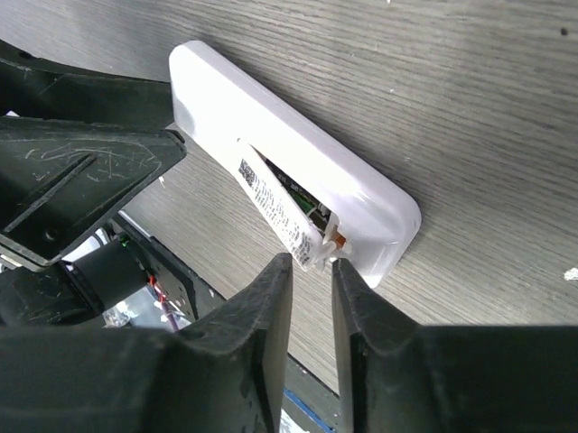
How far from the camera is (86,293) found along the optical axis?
39.7 cm

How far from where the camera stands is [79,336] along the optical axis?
3.5 cm

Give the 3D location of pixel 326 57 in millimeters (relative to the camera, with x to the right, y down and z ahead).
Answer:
(13, -56, 136)

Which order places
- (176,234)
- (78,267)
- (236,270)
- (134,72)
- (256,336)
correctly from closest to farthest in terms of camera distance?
1. (256,336)
2. (134,72)
3. (236,270)
4. (176,234)
5. (78,267)

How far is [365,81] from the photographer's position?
129mm

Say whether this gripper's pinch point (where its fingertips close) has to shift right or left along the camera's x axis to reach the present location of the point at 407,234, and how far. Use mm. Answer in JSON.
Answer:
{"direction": "right", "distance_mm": 33}

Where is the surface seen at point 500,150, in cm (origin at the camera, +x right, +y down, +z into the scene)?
(6.0, -1.9, 10.6)

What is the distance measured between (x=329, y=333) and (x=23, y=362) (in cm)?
21.8

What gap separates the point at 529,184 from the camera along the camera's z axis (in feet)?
0.34

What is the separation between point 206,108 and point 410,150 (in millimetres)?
90

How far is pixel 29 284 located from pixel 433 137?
38.2 centimetres

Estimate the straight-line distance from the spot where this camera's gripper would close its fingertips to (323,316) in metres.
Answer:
0.09

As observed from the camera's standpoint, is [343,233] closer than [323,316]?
Yes

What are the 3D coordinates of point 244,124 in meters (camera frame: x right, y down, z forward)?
(-0.017, -0.037, 0.158)

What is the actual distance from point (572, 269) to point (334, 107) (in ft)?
0.31

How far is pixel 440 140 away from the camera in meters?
0.12

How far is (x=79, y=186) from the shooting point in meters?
0.18

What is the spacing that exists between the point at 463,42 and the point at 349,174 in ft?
0.18

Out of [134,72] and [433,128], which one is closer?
[433,128]

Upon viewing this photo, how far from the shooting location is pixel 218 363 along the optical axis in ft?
0.15

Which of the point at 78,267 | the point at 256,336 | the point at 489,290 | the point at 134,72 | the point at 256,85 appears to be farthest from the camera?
the point at 78,267

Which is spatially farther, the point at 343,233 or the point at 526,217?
the point at 343,233

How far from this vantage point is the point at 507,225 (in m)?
0.12

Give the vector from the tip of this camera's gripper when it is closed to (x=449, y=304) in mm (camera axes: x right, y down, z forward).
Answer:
(55, 18, 2)

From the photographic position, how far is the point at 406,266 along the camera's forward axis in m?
0.16

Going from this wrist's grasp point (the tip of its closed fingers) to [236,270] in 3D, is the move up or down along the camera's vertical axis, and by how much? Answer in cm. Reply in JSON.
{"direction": "down", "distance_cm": 2.2}
